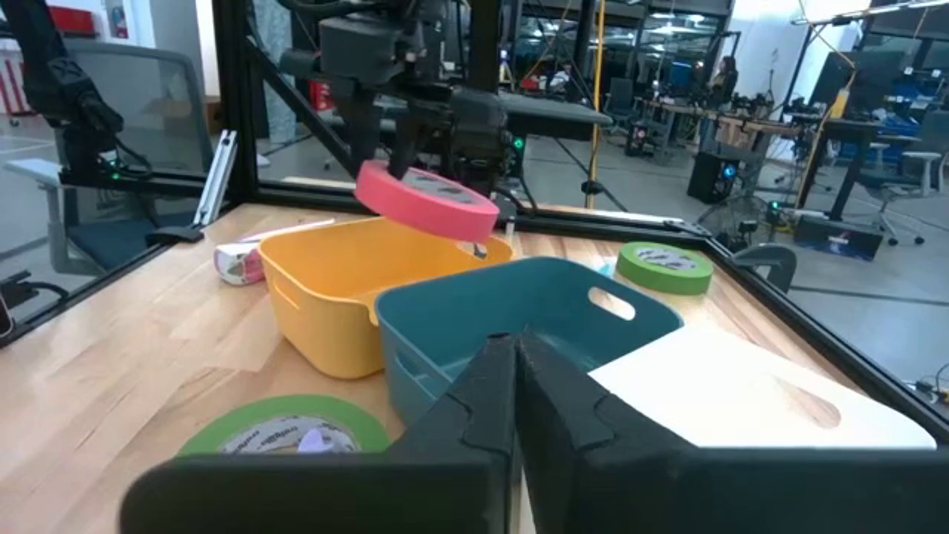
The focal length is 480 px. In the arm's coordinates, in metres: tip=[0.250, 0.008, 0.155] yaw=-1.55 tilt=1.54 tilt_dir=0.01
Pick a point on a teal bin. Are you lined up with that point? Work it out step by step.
Teal bin: at (439, 313)
Going straight down, the gripper lands: below the image
Error right in the image ≈ -0.021 m
Error up in the image ≈ 0.242 m
Image right, in the arm's axes = (cos(yaw), sin(yaw)) = (cos(-1.55), sin(-1.55)) = (0.021, -1.000)
Image up, in the arm's axes = (-sin(yaw), cos(yaw)) = (1.000, 0.021)
Move = error right × image right + error up × image up = -0.021 × (0.021, -1.000) + 0.242 × (1.000, 0.021) = (0.242, 0.026) m
Target = tip + move = (0.250, 0.008) + (0.242, 0.026) = (0.492, 0.034) m
Length of the move = √(0.242² + 0.026²) = 0.243 m
Lined up (within 0.02 m)? 0.243 ≥ 0.02, so no
